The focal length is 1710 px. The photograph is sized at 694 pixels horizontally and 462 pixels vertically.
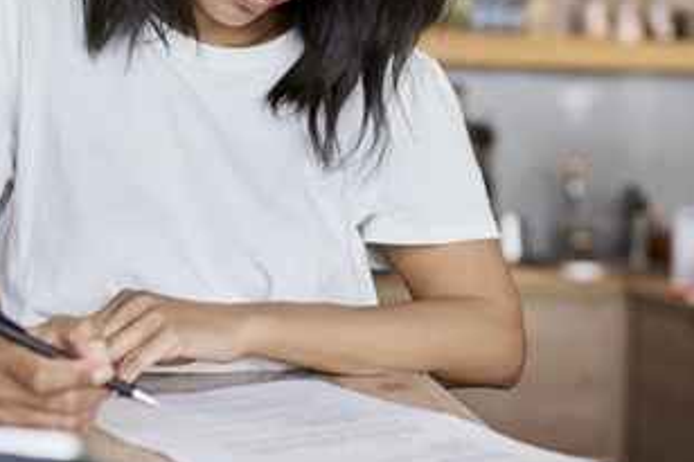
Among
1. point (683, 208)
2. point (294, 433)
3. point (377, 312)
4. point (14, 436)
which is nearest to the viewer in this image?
point (14, 436)

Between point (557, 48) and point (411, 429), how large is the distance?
3.58 metres

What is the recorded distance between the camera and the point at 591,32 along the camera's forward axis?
15.5 ft

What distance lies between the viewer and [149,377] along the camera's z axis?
1.36 m

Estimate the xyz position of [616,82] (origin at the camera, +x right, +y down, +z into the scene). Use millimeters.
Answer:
(781, -432, 4959)

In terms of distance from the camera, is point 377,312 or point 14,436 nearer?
point 14,436

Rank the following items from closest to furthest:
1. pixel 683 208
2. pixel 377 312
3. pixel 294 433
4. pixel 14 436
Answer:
pixel 14 436 < pixel 294 433 < pixel 377 312 < pixel 683 208

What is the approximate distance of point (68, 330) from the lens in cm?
123

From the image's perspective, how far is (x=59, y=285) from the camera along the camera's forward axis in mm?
1526

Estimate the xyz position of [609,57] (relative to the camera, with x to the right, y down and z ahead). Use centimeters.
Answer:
(72, -47, 466)

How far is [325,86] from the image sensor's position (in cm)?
162

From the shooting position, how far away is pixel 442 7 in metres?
1.71

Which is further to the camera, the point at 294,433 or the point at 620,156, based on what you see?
the point at 620,156

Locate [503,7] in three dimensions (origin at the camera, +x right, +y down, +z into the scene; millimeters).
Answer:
(429, -611, 4663)

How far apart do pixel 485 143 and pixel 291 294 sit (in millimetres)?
3087

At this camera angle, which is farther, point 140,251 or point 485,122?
point 485,122

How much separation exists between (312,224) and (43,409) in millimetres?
564

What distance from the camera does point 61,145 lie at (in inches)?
62.1

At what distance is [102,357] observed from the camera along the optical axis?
1.08 metres

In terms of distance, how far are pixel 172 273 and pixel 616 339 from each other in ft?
9.88

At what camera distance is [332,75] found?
64.0 inches

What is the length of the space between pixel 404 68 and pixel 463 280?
0.76ft

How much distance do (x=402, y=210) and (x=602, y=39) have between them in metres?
3.13
